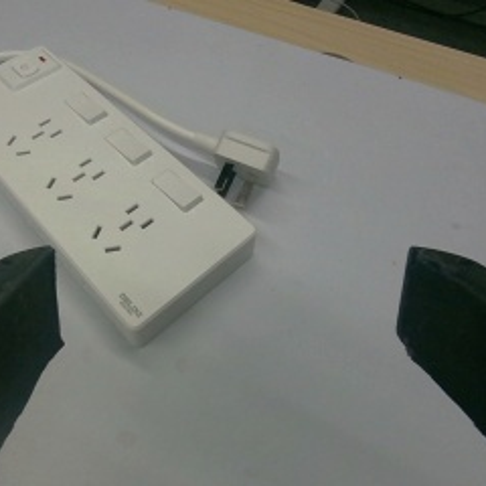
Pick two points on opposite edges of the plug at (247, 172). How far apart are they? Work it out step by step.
Physical size: about 3.5 cm
Edges: (215, 156), (267, 182)
Size in pixels = sqrt((267 - 215)^2 + (182 - 156)^2) = 58 px
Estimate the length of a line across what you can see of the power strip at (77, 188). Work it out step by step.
Physical size: about 8.5 cm
Edges: (35, 224), (144, 134)
Size in pixels = sqrt((144 - 35)^2 + (224 - 134)^2) = 141 px
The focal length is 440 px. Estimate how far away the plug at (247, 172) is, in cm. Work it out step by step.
Depth = focal length * physical size / size in pixels = 440 * 3.5 / 58 = 26.6 cm
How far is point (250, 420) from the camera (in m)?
0.207
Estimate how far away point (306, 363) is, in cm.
22.1
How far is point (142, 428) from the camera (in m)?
0.204
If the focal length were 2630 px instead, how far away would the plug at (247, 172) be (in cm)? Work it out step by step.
Depth = focal length * physical size / size in pixels = 2630 * 3.5 / 58 = 158.7 cm
